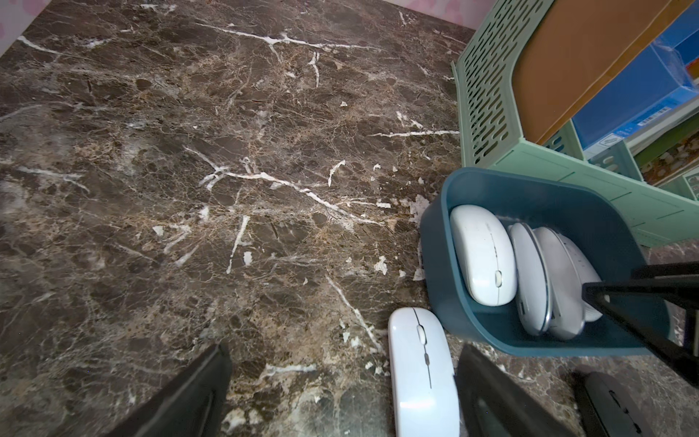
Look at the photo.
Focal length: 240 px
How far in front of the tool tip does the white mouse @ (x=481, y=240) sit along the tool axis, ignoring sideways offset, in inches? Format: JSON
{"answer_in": 6.4}

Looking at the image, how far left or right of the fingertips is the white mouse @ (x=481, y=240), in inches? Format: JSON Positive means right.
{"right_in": 5.9}

